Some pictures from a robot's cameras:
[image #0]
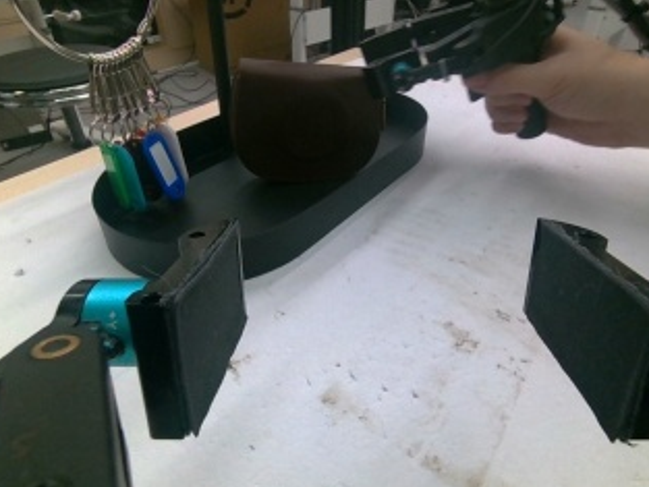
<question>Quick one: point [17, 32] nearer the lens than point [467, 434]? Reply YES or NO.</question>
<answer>NO.</answer>
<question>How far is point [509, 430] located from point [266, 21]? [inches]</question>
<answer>104.0 inches.</answer>
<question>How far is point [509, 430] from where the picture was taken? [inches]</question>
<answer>7.5 inches.</answer>
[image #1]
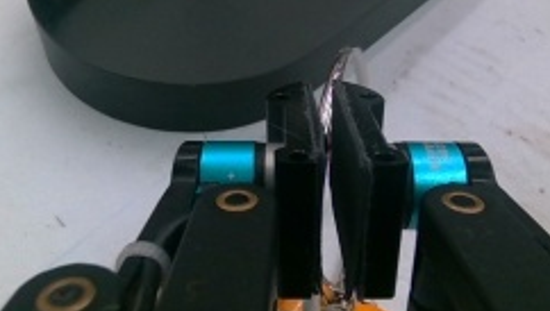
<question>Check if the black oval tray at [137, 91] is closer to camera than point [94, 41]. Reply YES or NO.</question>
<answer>YES.</answer>
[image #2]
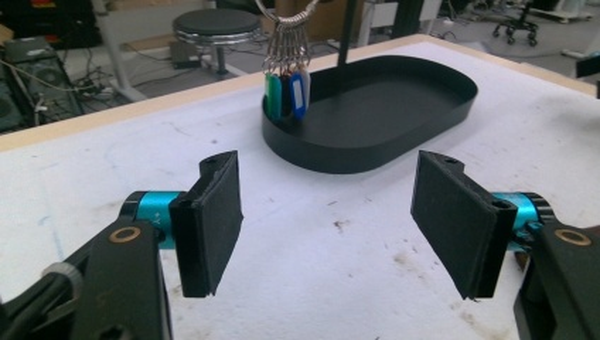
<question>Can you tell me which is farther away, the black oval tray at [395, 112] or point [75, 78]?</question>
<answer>Point [75, 78].</answer>
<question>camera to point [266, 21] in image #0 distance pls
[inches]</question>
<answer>96.9 inches.</answer>
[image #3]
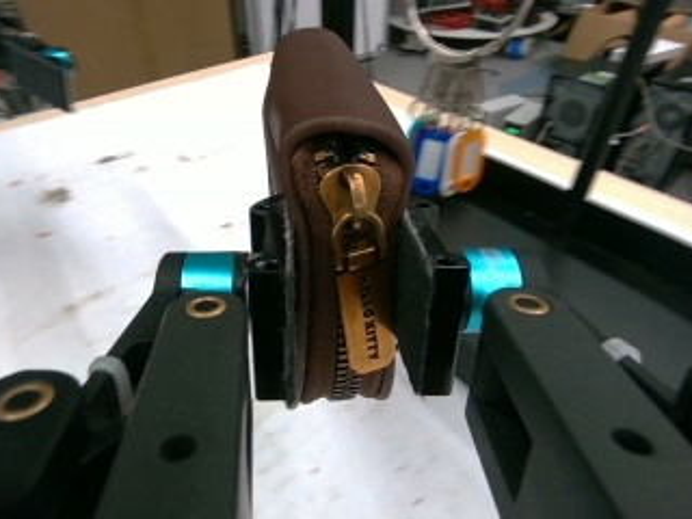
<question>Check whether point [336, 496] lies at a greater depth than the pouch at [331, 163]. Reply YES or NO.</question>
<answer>YES.</answer>
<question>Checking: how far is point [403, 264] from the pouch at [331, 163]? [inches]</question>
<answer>1.0 inches.</answer>
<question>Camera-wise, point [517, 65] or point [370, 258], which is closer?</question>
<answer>Point [370, 258].</answer>
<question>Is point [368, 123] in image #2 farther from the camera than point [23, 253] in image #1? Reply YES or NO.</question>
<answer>YES.</answer>
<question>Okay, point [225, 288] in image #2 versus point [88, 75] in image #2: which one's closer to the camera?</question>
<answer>Point [225, 288] in image #2.</answer>
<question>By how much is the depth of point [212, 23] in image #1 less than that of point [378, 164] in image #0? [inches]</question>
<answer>3.0 inches.</answer>
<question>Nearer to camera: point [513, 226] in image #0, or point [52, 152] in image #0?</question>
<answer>Point [513, 226] in image #0.</answer>
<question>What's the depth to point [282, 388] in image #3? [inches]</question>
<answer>3.7 inches.</answer>
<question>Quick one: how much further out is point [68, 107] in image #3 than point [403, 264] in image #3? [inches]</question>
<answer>5.0 inches.</answer>
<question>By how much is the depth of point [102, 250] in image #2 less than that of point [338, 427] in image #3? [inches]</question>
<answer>6.2 inches.</answer>
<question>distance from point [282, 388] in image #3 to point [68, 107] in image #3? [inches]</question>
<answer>8.3 inches.</answer>
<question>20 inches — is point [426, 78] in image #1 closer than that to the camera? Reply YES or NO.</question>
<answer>YES.</answer>
